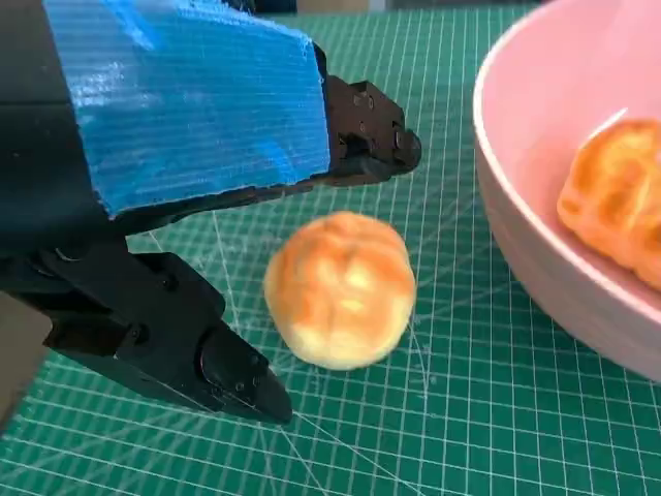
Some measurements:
What distance is the green mat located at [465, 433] from the camera at?
18.0 centimetres

how far between the green mat and the round bread roll located at [341, 289]
8.6 centimetres

is the round bread roll thinner than 3 centimetres across
(yes/no)
no

